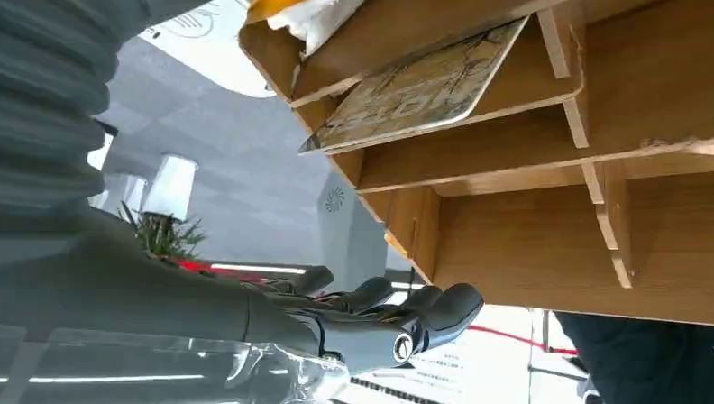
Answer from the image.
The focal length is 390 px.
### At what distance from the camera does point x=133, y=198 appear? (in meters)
3.091 m

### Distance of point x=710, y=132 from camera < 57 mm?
no

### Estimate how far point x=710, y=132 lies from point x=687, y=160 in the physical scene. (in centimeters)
6.7 cm

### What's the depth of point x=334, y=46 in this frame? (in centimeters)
14.0 cm

